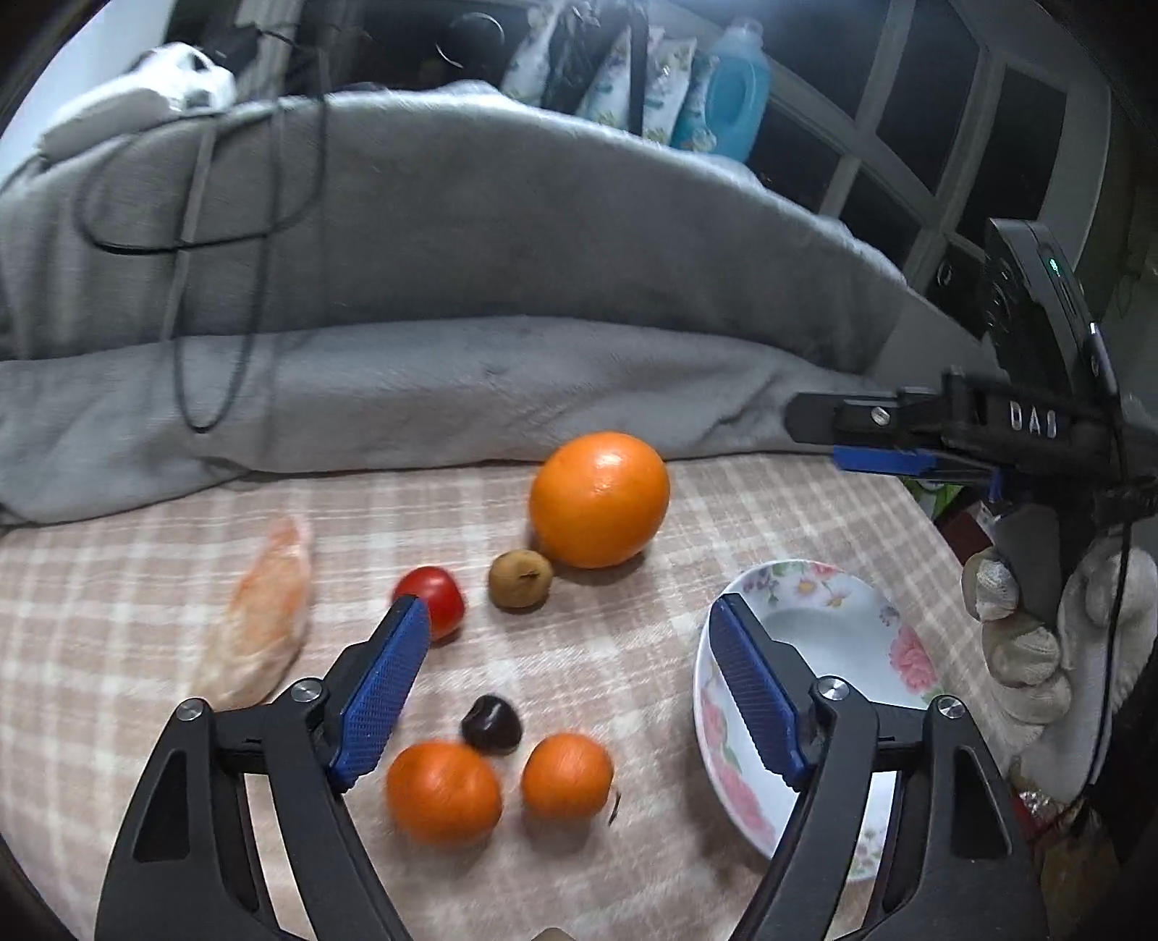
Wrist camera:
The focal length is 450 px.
[request] To find the blue bottle at (721,116) in the image after spotting the small brown fruit at (520,576), should I look right or left?
[reply] right
[request] If an outpainting tool extended the scene outward past the blue bottle at (721,116), away from the small brown fruit at (520,576), which border would grow, left or right?
[reply] right
[request] Of the two sideways gaps around the floral plate at (842,625), is the gap to the left border the larger one?
[reply] yes
[request] If the photo were flipped vertically, which side would the floral plate at (842,625) be on, right or left?
[reply] right
[request] Trimming the image upward from its lower edge, which of the small brown fruit at (520,576) or the blue bottle at (721,116) is the last to be trimmed off?
[reply] the blue bottle
